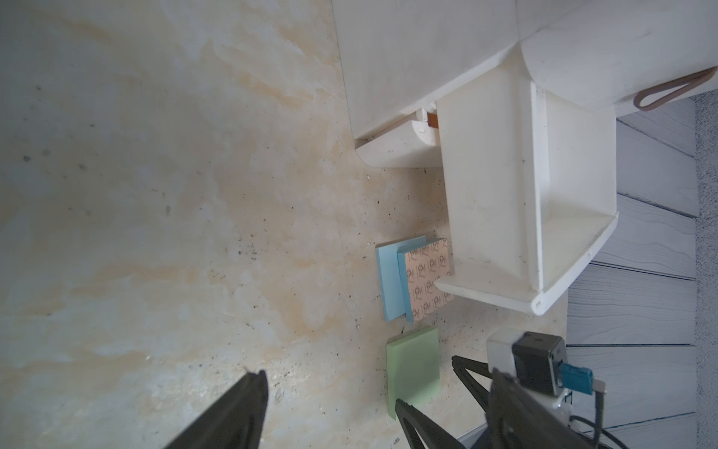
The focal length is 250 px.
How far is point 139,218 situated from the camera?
0.497 ft

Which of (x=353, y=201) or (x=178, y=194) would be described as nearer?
(x=178, y=194)

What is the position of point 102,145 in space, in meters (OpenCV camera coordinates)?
(-0.150, -0.049, 0.142)

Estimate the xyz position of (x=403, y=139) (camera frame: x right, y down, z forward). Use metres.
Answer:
(0.030, -0.074, 0.204)

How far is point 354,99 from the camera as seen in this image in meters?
0.23

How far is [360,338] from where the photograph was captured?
25.1 cm

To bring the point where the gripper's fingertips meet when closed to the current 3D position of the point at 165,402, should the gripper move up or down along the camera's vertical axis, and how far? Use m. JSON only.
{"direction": "down", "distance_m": 0.047}

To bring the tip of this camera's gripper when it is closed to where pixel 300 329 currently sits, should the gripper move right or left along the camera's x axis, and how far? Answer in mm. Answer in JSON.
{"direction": "left", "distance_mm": 56}

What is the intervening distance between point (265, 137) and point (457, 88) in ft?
0.48

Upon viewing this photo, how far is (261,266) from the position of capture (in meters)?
0.19

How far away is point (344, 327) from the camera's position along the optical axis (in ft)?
0.78

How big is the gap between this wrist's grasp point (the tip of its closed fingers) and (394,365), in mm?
197

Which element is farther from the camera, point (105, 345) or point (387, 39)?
point (387, 39)

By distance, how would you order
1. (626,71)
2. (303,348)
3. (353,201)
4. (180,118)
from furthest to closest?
(353,201) → (303,348) → (180,118) → (626,71)

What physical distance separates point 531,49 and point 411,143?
93mm

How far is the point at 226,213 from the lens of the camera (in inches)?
7.07

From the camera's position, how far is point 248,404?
0.08 metres

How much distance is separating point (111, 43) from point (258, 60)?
0.08 meters

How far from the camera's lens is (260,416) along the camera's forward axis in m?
0.09

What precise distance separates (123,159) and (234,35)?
0.11 metres

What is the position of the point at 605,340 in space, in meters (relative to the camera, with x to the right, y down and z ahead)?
(0.593, 0.240, 0.621)

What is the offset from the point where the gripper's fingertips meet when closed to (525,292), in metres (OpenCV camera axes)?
(0.108, -0.015, 0.076)

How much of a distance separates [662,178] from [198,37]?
2.953 feet

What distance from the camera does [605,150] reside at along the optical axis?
0.959 ft

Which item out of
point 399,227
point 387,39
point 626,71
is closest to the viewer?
point 626,71

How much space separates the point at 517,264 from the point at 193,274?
0.723 ft
